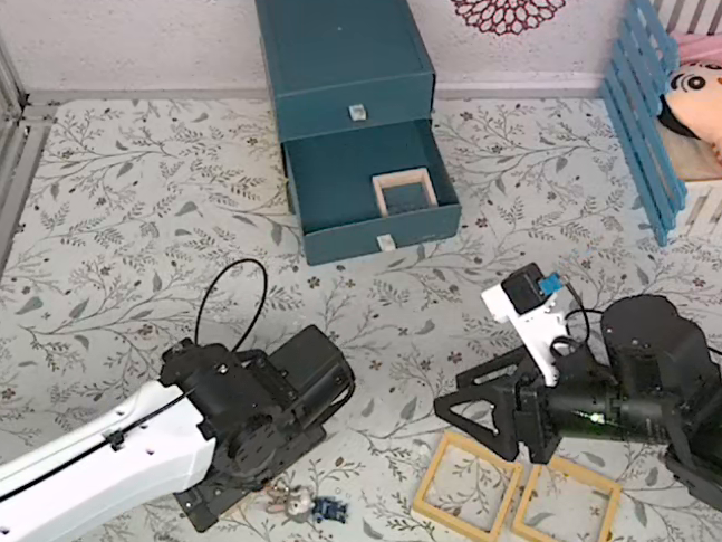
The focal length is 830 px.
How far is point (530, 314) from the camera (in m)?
0.672
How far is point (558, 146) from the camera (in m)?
1.184
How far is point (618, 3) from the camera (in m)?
1.149
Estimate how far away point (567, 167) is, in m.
1.162
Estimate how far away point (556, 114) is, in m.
1.228
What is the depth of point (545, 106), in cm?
123.2
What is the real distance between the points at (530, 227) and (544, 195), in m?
0.059
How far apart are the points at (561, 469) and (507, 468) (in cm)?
5.8
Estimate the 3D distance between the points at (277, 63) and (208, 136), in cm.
26.9
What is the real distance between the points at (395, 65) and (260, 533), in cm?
52.3
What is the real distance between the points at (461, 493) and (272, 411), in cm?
37.2
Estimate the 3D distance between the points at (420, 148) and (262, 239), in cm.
23.7
